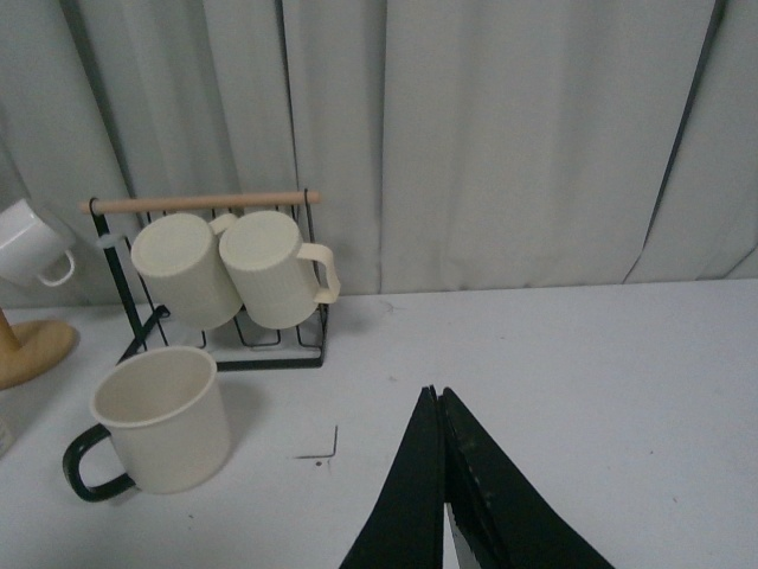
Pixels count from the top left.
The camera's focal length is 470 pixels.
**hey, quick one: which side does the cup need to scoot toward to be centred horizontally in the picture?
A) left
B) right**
B) right

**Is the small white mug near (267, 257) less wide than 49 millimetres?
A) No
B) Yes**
A) No

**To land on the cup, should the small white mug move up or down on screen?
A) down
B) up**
A) down

